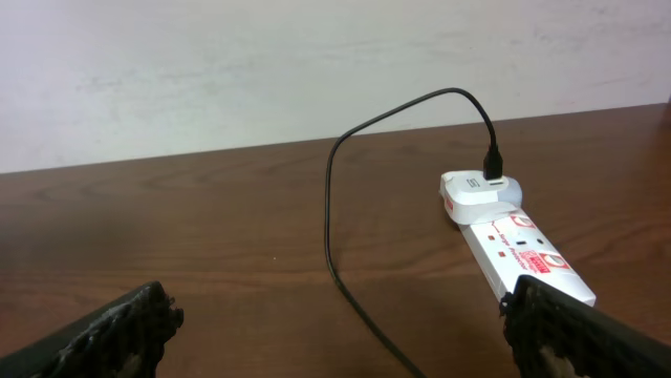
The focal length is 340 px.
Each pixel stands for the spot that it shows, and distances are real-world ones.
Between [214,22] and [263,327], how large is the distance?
456 millimetres

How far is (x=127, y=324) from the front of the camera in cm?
7.7

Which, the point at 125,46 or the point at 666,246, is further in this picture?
the point at 125,46

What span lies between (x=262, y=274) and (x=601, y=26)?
0.63 m

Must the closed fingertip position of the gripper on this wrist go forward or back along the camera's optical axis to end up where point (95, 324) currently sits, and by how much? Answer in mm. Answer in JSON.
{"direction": "back", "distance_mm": 24}

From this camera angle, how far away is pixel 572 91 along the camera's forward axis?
0.58 meters

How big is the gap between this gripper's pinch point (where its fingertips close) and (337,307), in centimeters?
21.0

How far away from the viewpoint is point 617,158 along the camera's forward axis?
1.468 feet

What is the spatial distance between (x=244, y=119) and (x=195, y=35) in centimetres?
15.0

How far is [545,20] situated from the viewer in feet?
1.72

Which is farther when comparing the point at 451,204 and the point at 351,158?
the point at 351,158

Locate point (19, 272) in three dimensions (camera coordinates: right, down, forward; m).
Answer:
(-0.373, 0.102, 0.402)

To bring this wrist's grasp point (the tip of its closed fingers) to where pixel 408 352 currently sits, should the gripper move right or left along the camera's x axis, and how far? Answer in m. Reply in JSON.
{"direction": "right", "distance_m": 0.056}

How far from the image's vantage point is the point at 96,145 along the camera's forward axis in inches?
24.41

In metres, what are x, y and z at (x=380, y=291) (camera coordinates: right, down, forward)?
(0.042, 0.092, 0.303)

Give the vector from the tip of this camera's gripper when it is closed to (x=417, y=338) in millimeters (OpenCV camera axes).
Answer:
(65, 80, 163)

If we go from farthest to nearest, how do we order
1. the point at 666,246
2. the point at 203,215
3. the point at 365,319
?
the point at 203,215
the point at 666,246
the point at 365,319

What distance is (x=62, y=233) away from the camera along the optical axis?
463 mm

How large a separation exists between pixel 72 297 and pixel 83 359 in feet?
1.22

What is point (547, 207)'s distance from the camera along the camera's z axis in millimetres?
381

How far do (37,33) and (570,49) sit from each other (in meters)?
0.84

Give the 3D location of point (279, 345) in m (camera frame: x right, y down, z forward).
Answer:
(-0.042, 0.126, 0.269)

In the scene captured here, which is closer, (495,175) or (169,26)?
(495,175)

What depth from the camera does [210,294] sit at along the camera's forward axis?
1.071ft

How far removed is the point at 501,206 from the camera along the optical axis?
0.32 metres

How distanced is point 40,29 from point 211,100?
266 millimetres

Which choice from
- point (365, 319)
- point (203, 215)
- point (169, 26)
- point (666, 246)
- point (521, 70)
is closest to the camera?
point (365, 319)
